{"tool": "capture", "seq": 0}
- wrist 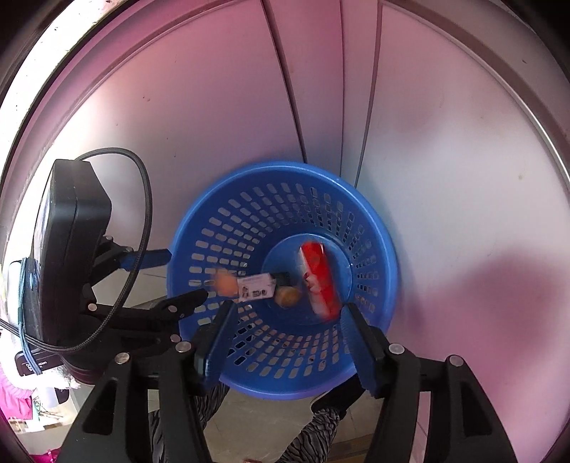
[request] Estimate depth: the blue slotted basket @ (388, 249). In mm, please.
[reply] around 170 millimeters
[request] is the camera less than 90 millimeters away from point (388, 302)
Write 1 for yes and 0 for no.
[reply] 0
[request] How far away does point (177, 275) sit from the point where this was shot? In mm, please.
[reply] around 213 millimeters
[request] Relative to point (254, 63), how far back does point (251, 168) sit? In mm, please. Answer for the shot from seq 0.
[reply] around 88 millimeters
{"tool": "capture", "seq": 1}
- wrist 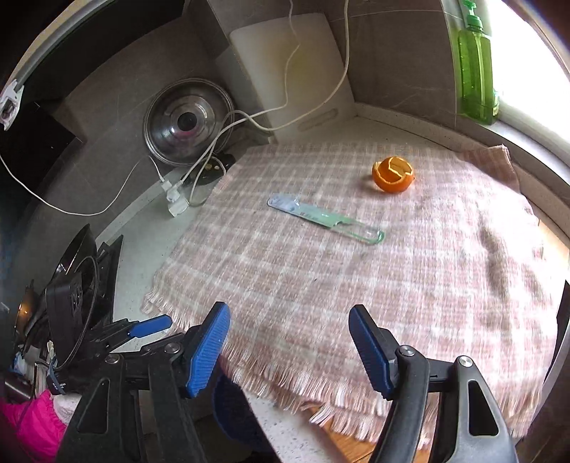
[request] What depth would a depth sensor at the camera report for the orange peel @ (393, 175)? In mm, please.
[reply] around 327 millimeters
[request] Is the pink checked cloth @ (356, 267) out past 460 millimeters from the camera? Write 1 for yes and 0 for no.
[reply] 0
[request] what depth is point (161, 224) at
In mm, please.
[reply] around 568 millimeters
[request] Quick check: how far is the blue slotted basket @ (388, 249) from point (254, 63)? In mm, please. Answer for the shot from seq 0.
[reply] around 176 millimeters
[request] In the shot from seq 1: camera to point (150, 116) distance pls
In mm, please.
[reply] around 544 millimeters
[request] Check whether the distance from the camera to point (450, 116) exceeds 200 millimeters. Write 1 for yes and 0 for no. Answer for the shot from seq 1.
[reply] 1
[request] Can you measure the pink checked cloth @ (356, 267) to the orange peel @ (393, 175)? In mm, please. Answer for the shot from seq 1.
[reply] around 180 millimeters
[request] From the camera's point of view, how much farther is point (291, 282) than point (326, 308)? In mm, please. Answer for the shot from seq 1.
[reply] around 50 millimeters
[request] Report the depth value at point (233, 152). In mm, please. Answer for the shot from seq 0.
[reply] around 185 millimeters
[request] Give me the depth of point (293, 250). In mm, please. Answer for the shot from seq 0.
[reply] around 314 millimeters
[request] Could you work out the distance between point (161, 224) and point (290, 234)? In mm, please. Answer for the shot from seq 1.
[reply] around 428 millimeters
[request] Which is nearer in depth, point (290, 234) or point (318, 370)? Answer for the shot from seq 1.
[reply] point (318, 370)
